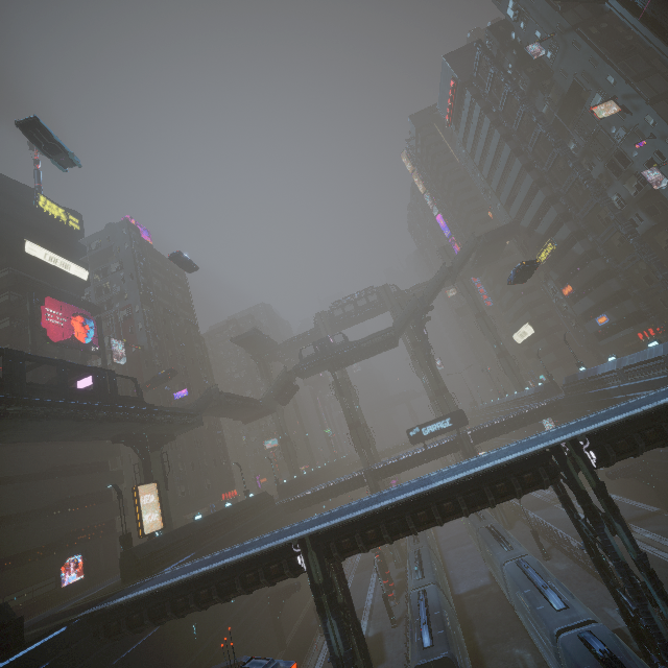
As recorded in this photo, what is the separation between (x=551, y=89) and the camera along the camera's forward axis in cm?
4075

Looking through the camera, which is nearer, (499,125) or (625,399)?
(625,399)

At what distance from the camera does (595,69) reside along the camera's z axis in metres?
34.4

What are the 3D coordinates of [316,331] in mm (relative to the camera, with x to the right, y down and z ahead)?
(-3925, -595, 76125)

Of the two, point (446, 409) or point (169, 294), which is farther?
point (169, 294)

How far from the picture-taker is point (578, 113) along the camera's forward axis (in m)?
41.2

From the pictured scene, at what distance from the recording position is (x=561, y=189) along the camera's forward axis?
4303 cm

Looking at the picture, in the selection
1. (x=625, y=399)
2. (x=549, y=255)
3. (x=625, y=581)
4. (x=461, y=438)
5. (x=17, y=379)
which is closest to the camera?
(x=625, y=581)

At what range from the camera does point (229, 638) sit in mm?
27016

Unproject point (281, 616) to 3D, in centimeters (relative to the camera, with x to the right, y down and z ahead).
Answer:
(-563, 3014, 3566)

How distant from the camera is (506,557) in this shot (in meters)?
26.8

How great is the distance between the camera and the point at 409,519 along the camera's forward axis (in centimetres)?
1620

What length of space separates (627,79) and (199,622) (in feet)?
198

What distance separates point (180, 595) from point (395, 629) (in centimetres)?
2088

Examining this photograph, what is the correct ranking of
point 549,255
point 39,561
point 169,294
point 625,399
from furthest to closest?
point 169,294
point 549,255
point 625,399
point 39,561

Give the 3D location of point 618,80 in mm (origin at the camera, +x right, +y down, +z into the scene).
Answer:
(27835, -24771, 32688)

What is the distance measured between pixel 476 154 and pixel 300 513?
65.3 meters

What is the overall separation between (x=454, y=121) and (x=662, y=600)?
67.5 m

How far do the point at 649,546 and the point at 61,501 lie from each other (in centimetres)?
5083

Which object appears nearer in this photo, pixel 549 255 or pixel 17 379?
pixel 17 379

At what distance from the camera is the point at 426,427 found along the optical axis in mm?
42938

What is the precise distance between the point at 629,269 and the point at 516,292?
28118mm

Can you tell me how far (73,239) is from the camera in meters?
43.6
